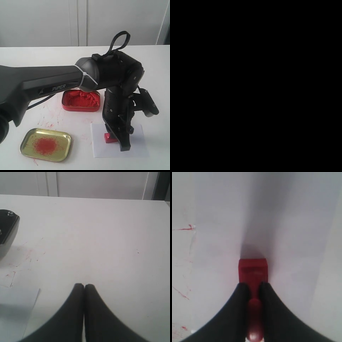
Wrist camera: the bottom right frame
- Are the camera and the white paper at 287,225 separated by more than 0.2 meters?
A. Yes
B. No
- B
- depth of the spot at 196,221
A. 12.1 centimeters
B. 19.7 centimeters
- A
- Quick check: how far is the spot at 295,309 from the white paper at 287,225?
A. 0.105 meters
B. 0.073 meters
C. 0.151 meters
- B
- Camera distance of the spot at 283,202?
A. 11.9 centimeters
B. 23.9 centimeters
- A
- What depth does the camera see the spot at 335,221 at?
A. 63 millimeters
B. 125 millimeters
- B
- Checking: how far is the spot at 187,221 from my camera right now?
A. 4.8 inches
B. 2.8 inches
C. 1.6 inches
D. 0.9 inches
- A
